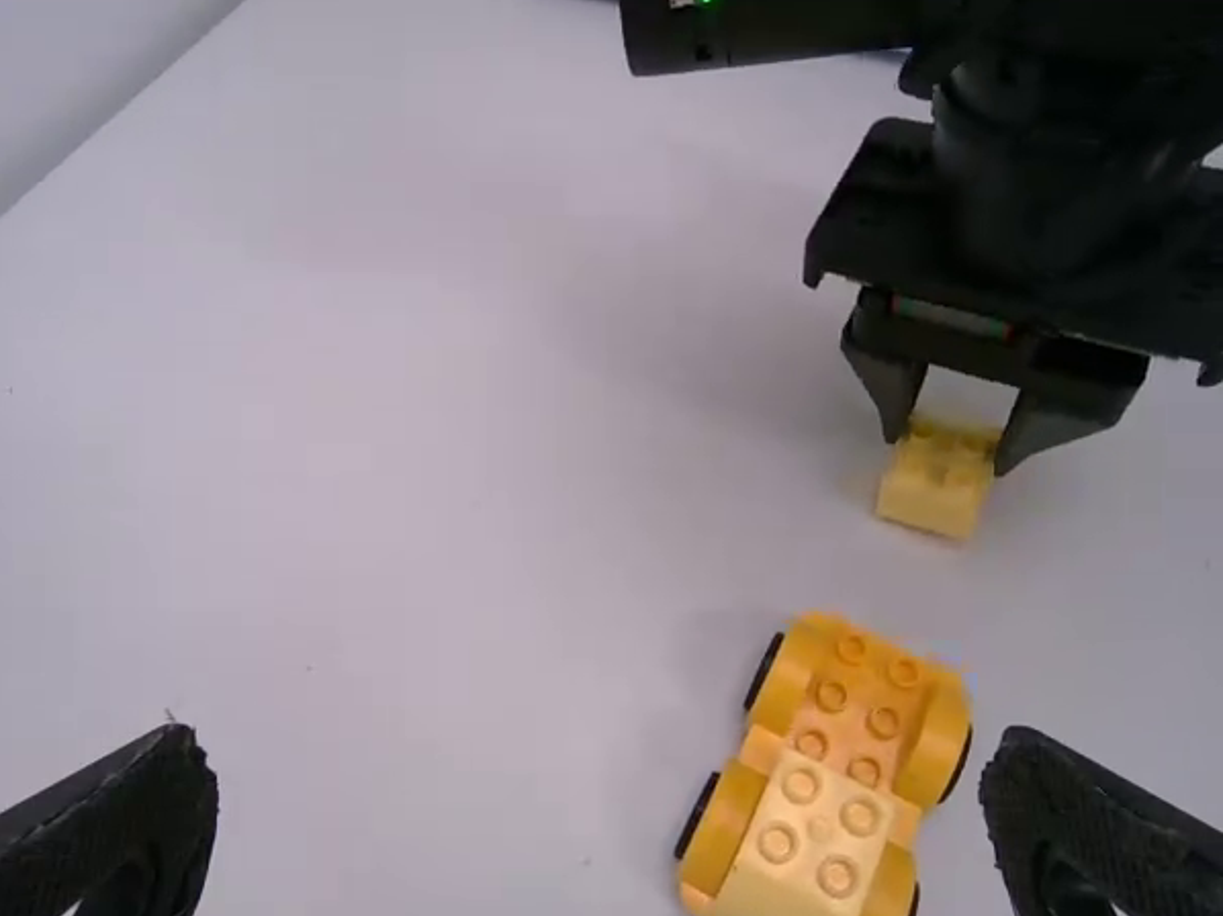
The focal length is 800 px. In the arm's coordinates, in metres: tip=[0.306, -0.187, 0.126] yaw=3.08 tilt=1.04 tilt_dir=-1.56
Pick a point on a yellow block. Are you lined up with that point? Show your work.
Yellow block: at (933, 493)
Where the gripper would land if it went straight down: (654, 907)
Offset right in the image ≈ 0.100 m
Offset up in the image ≈ 0.120 m
Image right, in the arm's axes = (cos(yaw), sin(yaw)) = (cos(3.08), sin(3.08)) = (-0.998, 0.062)
Image up, in the arm's axes = (-sin(yaw), cos(yaw)) = (-0.062, -0.998)
Move = offset right · image right + offset up · image up = 0.100 · (-0.998, 0.062) + 0.120 · (-0.062, -0.998) = (-0.107, -0.114) m
New position = tip + move = (0.306, -0.187) + (-0.107, -0.114) = (0.199, -0.301) m
Distance to move = √((-0.107)² + (-0.114)²) = 0.156 m
Lined up (within 0.02 m)? 0.156 ≥ 0.02, so no
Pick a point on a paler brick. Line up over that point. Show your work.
Paler brick: at (796, 859)
Where the gripper would land if it went straight down: (654, 907)
Offset right in the image ≈ 0.038 m
Offset up in the image ≈ 0.007 m
Image right, in the arm's axes = (cos(yaw), sin(yaw)) = (cos(3.08), sin(3.08)) = (-0.998, 0.062)
Image up, in the arm's axes = (-sin(yaw), cos(yaw)) = (-0.062, -0.998)
Move = offset right · image right + offset up · image up = 0.038 · (-0.998, 0.062) + 0.007 · (-0.062, -0.998) = (-0.038, -0.005) m
New position = tip + move = (0.306, -0.187) + (-0.038, -0.005) = (0.268, -0.192) m
Distance to move = √((-0.038)² + (-0.005)²) = 0.038 m
Lined up before moving (within 0.02 m)? 0.038 ≥ 0.02, so no
